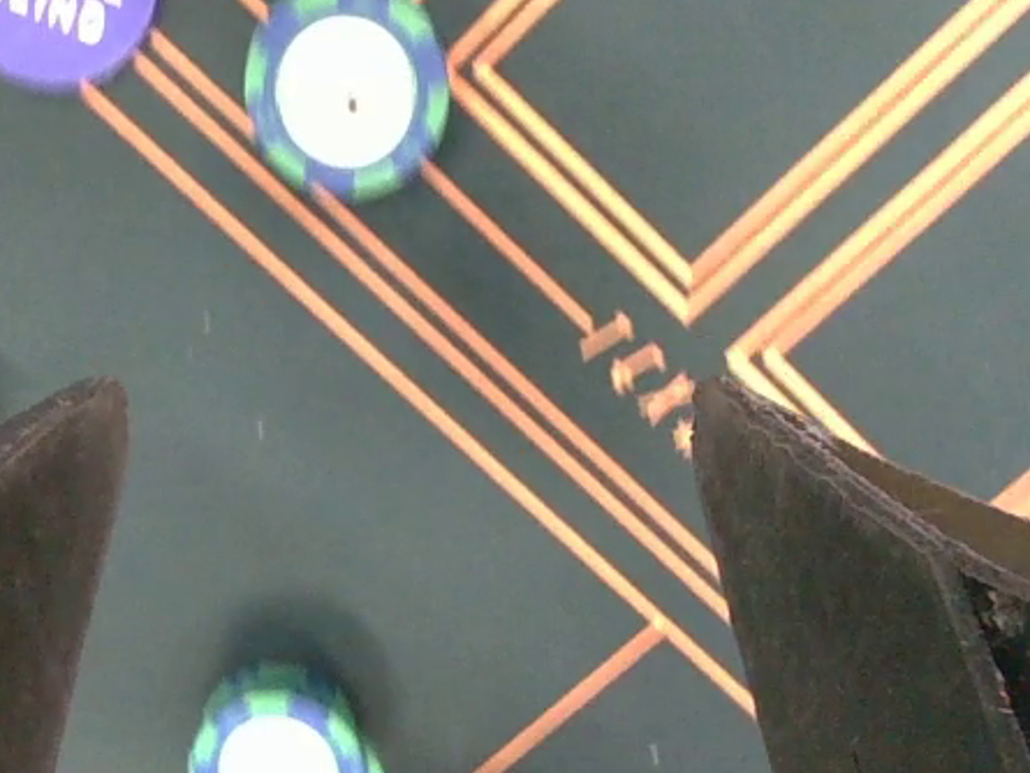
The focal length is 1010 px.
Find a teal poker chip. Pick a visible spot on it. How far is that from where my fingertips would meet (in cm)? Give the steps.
Where the fingertips would meet: pixel (401, 455), depth ~ 14.8 cm
Teal poker chip: pixel (343, 56), depth ~ 19.3 cm
Ahead = object depth - fingertip depth = 19.3 - 14.8 = 4.5 cm
Right of the fingertips ~ -1.2 cm
Down from the fingertips ~ -6.8 cm
Distance = sqrt(ahead**2 + right**2 + down**2) = sqrt(4.5**2 + (-1.2)**2 + (-6.8)**2) = 8.2 cm
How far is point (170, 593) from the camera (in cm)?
24.8
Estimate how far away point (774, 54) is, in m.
0.212
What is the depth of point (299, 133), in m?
0.197
